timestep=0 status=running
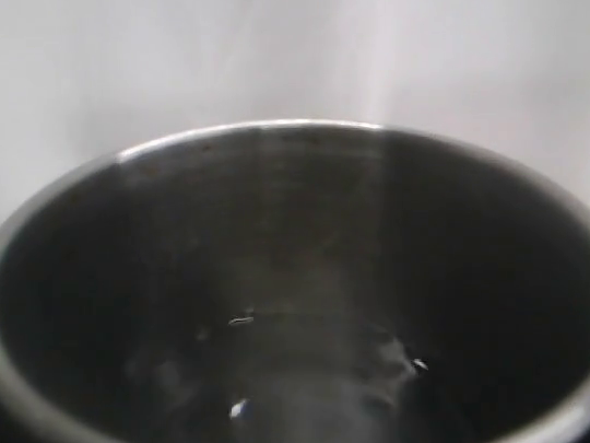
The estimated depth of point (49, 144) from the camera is 0.224 m.
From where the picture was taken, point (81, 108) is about 0.219 m away.
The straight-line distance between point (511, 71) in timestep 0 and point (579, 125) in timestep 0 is 0.061 m.
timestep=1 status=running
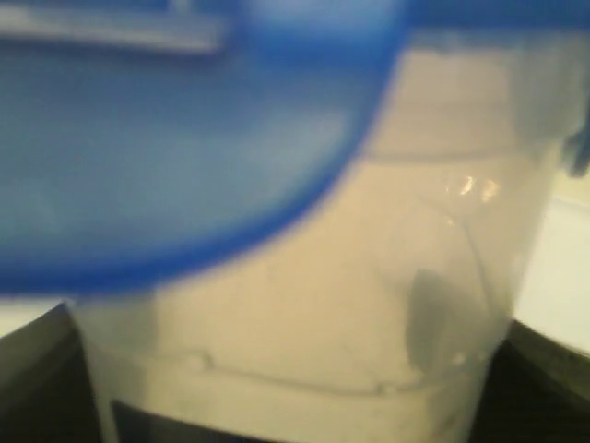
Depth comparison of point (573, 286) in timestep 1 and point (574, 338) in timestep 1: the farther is point (573, 286) in timestep 1.
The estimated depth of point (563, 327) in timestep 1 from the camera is 0.267 m.
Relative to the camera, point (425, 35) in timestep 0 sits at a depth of 0.239 m.
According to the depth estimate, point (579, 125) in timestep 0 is 0.291 m from the camera.
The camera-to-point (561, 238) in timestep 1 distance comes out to 0.359 m.
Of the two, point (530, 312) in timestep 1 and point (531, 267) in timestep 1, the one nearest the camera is point (530, 312) in timestep 1.
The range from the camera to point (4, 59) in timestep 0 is 0.202 m.
